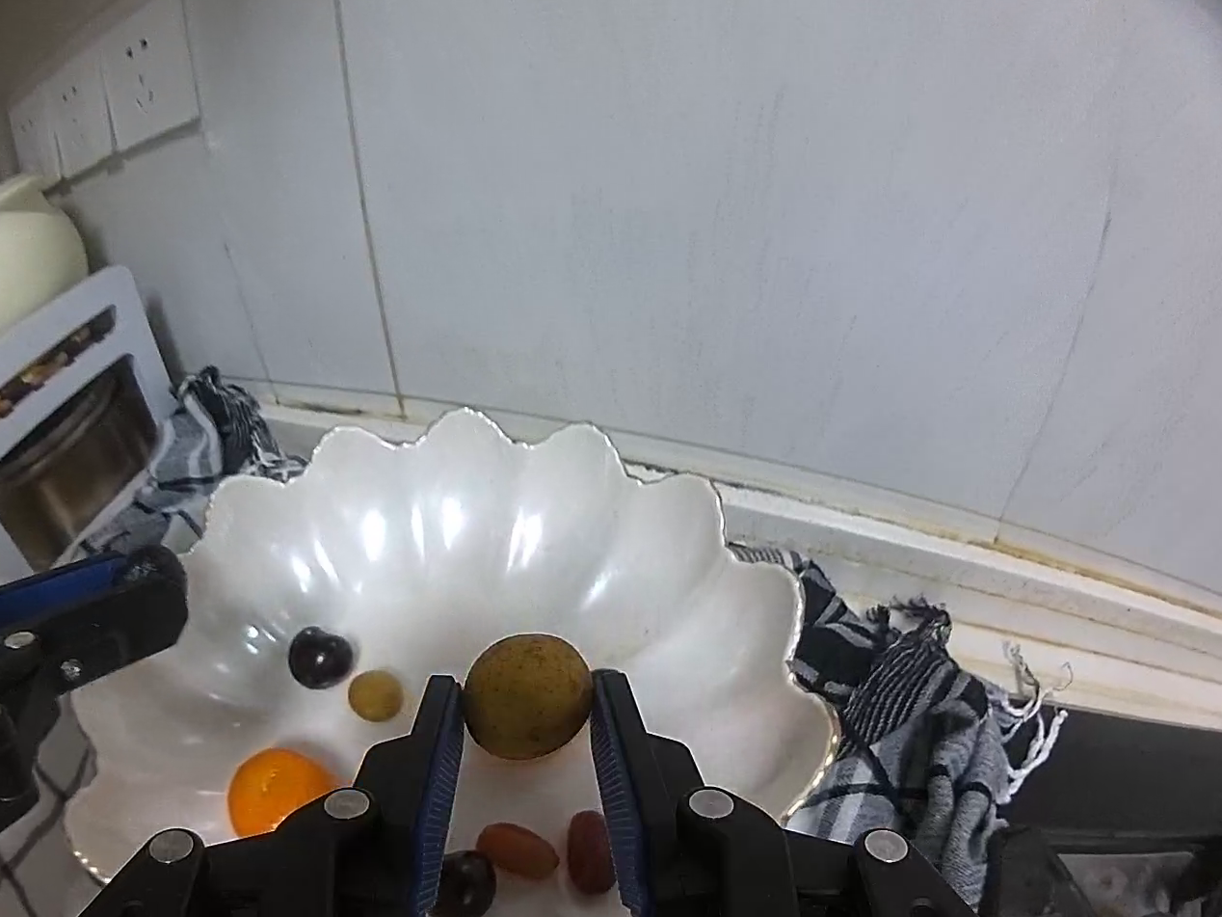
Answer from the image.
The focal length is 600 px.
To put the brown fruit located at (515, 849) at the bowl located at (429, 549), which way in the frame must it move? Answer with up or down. up
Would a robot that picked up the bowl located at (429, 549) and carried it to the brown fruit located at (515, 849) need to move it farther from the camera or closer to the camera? closer
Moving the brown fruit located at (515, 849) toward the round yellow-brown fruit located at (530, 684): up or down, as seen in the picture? up
